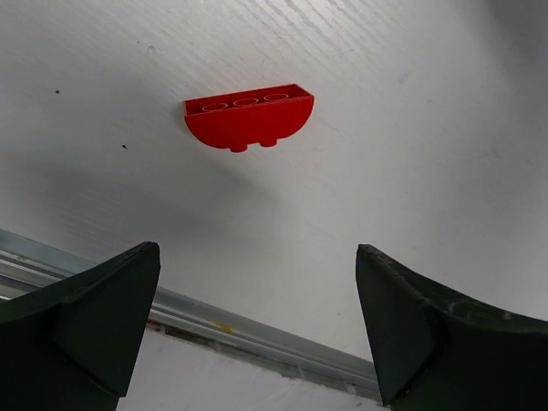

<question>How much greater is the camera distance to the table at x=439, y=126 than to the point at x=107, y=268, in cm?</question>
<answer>12.8 cm</answer>
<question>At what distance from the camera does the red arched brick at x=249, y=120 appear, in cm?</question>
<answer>17.6 cm</answer>
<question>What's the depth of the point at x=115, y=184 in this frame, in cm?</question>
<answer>20.6 cm</answer>
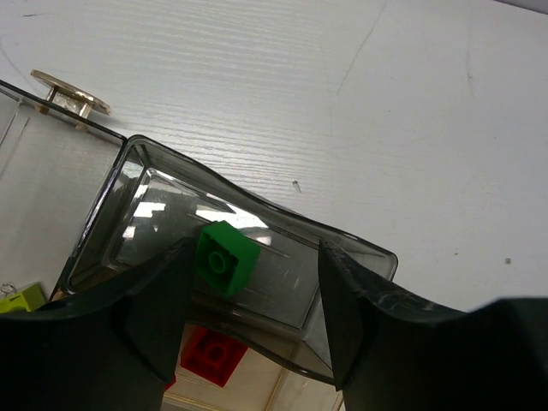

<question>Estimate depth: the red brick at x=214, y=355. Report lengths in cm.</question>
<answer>21.5 cm</answer>
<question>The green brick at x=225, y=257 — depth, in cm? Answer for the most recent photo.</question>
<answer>19.0 cm</answer>
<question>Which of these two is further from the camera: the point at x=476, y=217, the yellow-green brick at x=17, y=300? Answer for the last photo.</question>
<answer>The point at x=476, y=217</answer>
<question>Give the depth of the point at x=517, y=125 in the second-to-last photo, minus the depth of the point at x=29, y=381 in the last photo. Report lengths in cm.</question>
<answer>20.0 cm</answer>
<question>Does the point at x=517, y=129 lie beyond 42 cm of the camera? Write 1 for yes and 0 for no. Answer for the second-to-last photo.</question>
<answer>0</answer>
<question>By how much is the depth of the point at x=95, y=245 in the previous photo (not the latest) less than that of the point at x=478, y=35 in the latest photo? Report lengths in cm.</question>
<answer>5.3 cm</answer>
